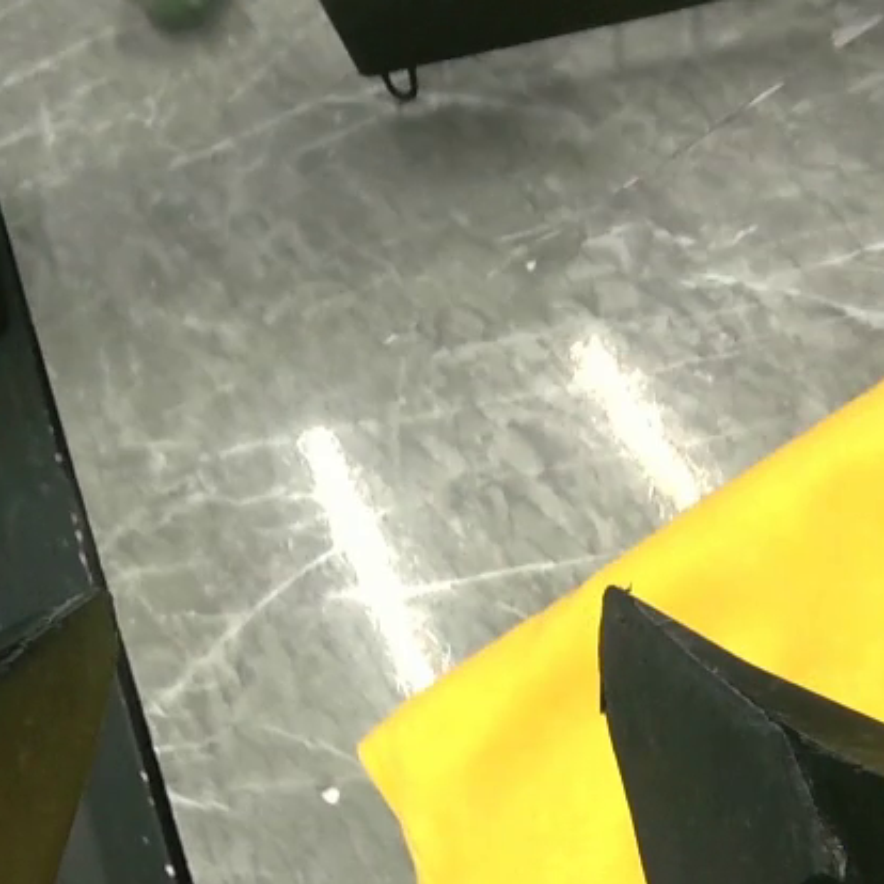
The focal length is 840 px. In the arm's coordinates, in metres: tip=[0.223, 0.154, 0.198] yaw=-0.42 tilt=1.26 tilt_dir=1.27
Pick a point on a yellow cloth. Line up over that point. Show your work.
Yellow cloth: at (870, 564)
Spot straight below the gripper: (546, 716)
Gap right in the image: about 0.106 m
Gap up in the image: about 0.040 m
Image right, in the arm's axes = (cos(yaw), sin(yaw)) = (cos(-0.42), sin(-0.42)) = (0.913, -0.408)
Image up, in the arm's axes = (-sin(yaw), cos(yaw)) = (0.408, 0.913)
Move = gap right * image right + gap up * image up = 0.106 * (0.913, -0.408) + 0.040 * (0.408, 0.913) = (0.113, -0.007) m
New position = tip + move = (0.223, 0.154) + (0.113, -0.007) = (0.336, 0.147) m
Distance to move = sqrt(0.113^2 + (-0.007)^2) = 0.113 m
Lined up before moving (within 0.02 m)? 0.113 >= 0.02, so no
